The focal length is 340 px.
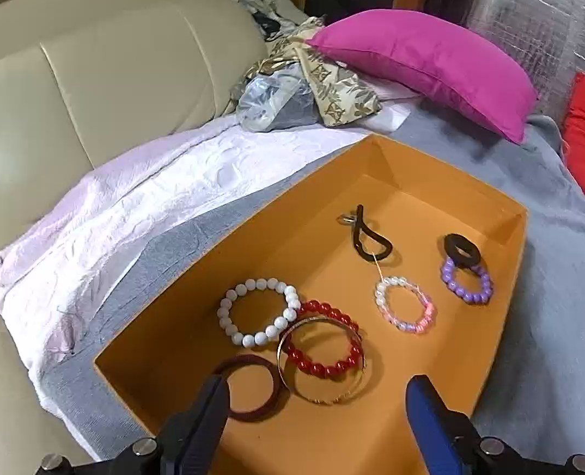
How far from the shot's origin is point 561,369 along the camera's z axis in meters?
0.227

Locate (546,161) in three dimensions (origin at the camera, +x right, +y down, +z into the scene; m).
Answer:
(0.457, -0.163, 0.477)

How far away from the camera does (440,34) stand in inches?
17.75

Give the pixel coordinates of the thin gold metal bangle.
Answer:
[321, 361]

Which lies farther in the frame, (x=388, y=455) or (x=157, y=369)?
(x=157, y=369)

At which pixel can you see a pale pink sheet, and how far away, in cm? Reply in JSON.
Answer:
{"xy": [152, 199], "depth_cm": 38.2}

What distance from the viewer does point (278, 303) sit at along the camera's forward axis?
0.870 ft

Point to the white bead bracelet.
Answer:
(259,312)

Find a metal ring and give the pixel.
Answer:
(369, 239)

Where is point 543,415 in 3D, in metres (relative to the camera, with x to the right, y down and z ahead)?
(0.212, 0.140, 0.192)

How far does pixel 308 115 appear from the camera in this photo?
564 mm

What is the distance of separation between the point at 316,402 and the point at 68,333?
0.226 meters

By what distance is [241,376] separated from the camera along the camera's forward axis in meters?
0.218

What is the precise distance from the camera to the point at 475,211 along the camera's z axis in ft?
1.118

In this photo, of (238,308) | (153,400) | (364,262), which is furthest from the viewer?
(364,262)

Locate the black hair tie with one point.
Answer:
(460,247)

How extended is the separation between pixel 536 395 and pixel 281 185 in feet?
1.125

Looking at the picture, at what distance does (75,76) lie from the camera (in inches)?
14.17

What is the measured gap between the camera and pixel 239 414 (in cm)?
19.5

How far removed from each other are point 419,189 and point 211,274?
0.264 meters

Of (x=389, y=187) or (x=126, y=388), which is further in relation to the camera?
(x=389, y=187)

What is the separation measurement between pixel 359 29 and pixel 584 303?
1.759ft

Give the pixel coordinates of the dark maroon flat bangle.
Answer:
[250, 391]
